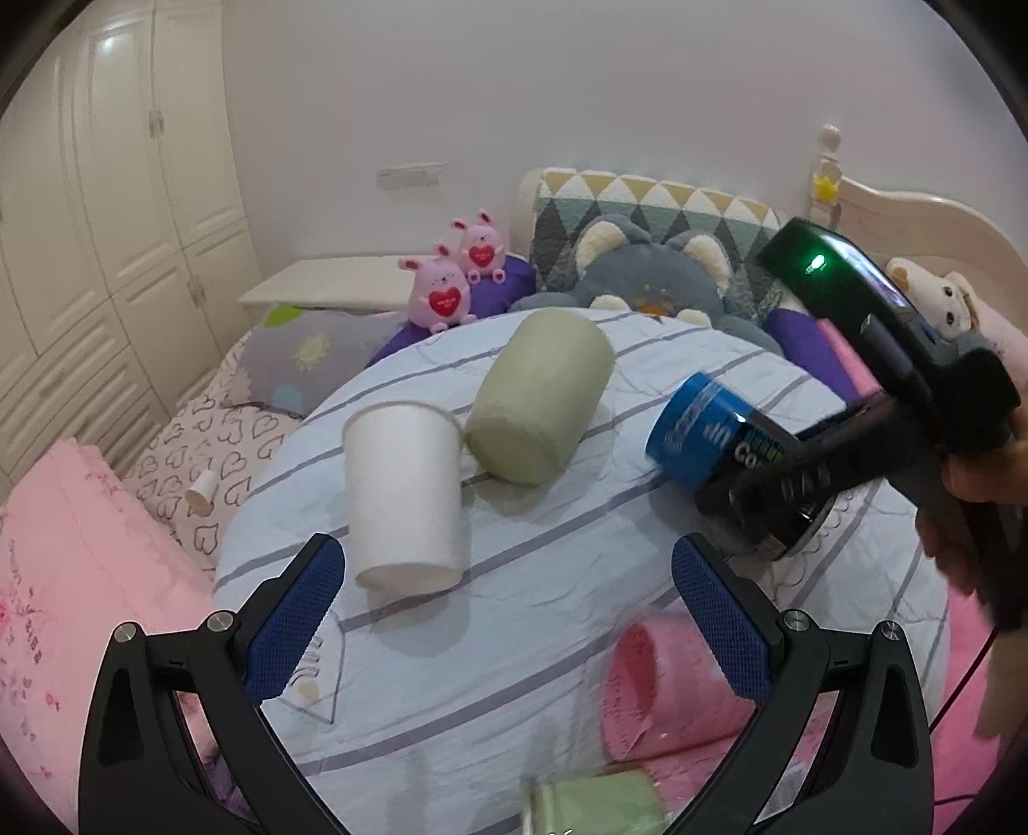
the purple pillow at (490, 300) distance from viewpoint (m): 0.788
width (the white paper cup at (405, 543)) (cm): 5.7
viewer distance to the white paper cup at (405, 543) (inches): 6.5
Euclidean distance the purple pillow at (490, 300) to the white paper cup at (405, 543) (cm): 69.3
